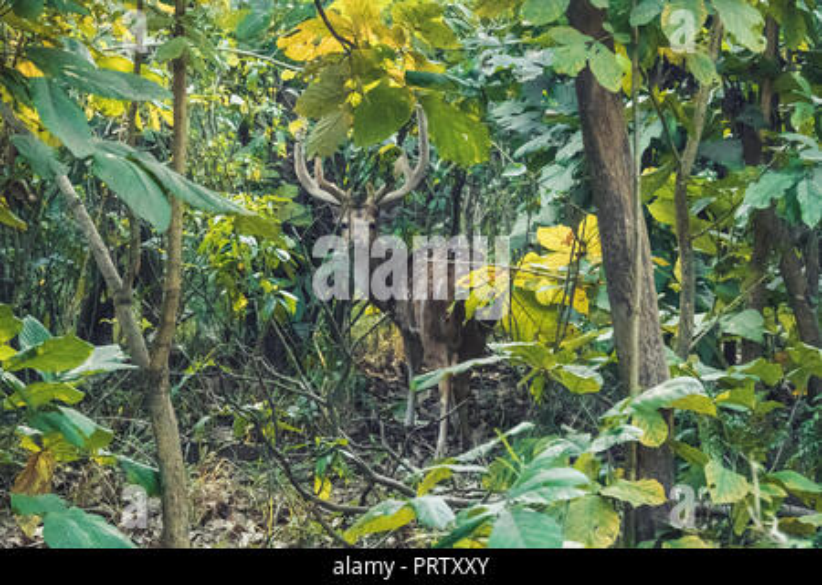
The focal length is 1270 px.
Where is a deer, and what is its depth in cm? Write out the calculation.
Location: (411, 315)
Opposite edges: (302, 139), (470, 443)
Span in the image = √((470 - 302)² + (443 - 139)²) = 347 px
Physical span ≈ 130.0 cm
Distance from the camera = focal length · physical span / span in the image = 1270 · 130.0 / 347 = 475.8 cm
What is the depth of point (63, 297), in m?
4.41
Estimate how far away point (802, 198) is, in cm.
262.0
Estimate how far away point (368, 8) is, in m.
2.44
